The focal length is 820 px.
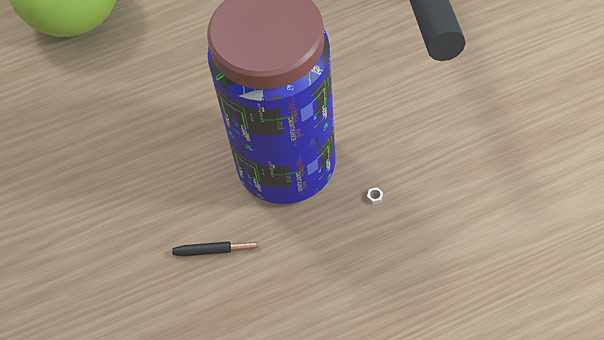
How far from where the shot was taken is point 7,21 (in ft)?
2.123

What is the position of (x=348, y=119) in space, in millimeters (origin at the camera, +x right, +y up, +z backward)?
(33, 36, -582)

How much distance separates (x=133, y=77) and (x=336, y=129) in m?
0.159

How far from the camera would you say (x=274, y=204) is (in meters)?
0.552

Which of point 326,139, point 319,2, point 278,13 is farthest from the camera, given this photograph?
point 319,2

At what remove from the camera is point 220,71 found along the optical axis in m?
0.447

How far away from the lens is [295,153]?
0.492 metres

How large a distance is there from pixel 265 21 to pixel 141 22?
0.226m

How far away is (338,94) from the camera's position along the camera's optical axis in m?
0.593

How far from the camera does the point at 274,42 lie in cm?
43.4

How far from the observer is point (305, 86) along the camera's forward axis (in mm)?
443

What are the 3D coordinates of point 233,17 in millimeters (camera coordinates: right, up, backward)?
(-37, 82, -444)

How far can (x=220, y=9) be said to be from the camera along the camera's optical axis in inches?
17.63

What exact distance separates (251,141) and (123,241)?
0.416 feet

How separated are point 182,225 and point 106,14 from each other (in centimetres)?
17.9

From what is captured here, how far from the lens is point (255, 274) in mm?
528

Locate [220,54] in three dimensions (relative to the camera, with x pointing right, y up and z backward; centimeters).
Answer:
(-4.3, 6.0, -43.2)

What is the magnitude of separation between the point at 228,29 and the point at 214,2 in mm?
213

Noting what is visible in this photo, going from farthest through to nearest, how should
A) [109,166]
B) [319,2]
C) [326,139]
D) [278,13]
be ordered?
[319,2], [109,166], [326,139], [278,13]

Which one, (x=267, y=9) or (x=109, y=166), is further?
(x=109, y=166)

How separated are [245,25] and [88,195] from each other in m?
0.194

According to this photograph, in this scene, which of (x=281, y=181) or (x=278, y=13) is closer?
(x=278, y=13)
